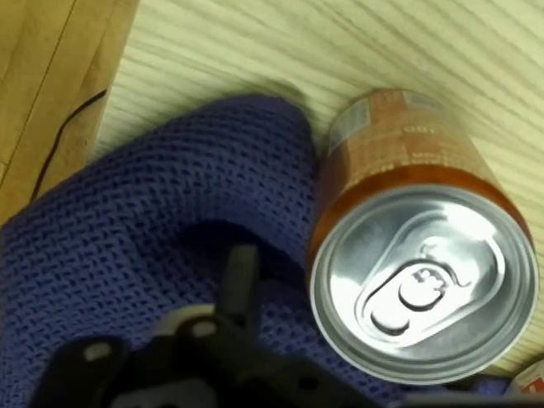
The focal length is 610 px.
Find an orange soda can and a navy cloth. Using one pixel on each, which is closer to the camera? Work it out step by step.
Orange soda can: pixel (419, 237), depth ≈ 13.9 cm
Navy cloth: pixel (155, 213), depth ≈ 21.1 cm
Depths: 13.9 < 21.1
Answer: orange soda can
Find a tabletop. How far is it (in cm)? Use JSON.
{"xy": [238, 15], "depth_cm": 22.2}
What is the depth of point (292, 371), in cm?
9.6
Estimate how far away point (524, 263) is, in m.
0.14
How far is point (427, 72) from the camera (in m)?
0.23
